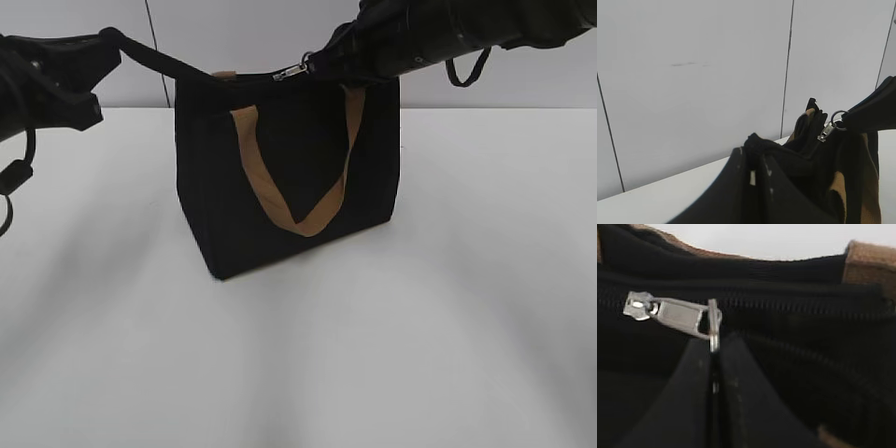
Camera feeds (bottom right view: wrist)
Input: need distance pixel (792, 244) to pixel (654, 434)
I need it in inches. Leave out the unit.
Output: 13.3
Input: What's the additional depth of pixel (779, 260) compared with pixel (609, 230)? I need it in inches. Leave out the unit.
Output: 8.7
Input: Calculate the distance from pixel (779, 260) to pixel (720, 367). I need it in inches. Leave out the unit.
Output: 11.7
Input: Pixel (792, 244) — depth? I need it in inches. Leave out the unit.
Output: 15.5
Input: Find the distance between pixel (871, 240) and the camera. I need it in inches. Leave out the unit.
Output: 15.4
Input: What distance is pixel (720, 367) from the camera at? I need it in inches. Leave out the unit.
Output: 4.1
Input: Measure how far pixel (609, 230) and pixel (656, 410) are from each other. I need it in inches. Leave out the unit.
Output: 4.2
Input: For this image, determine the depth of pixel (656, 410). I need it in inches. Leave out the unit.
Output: 3.3
